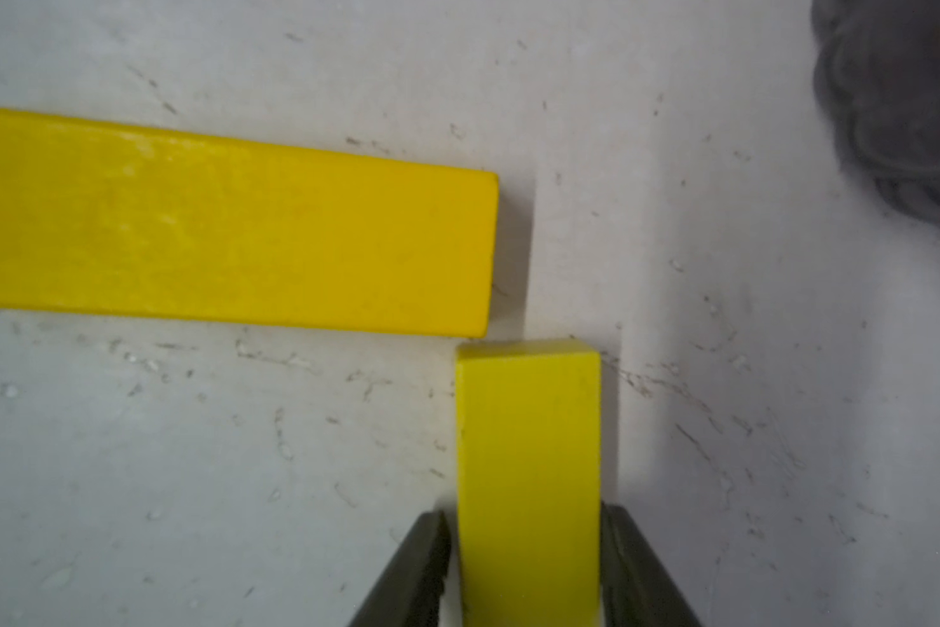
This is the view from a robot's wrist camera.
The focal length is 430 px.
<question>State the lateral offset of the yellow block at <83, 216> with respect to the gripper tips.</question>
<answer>The off-center distance of the yellow block at <83, 216> from the gripper centerline is 0.071m to the left.</answer>
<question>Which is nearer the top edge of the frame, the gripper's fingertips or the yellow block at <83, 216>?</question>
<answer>The yellow block at <83, 216> is nearer the top of the frame than the gripper's fingertips.</answer>
